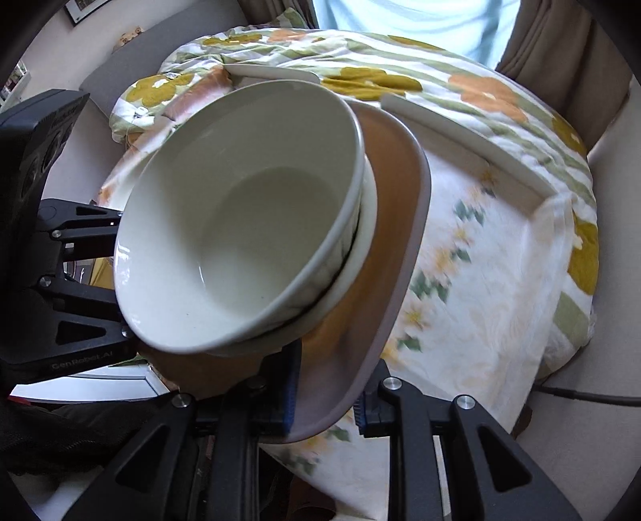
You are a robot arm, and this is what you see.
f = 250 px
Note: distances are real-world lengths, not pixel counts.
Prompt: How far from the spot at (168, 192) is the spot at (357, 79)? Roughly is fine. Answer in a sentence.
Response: The estimated distance from the spot at (168, 192) to the spot at (357, 79) is 73 cm.

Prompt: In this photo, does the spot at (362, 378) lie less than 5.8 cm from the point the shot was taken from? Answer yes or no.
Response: no

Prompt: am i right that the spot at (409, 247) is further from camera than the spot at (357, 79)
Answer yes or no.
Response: no

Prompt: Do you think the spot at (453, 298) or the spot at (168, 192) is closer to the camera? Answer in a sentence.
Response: In this photo, of the spot at (453, 298) and the spot at (168, 192), the one closer to the camera is the spot at (168, 192).

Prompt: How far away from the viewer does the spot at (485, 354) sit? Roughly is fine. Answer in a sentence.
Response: The distance from the camera to the spot at (485, 354) is 17 cm.

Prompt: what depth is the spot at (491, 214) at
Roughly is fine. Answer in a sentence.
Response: By my estimate, the spot at (491, 214) is 21 cm from the camera.

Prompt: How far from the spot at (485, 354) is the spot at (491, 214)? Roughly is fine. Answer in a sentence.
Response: From the spot at (491, 214) to the spot at (485, 354) it is 15 cm.

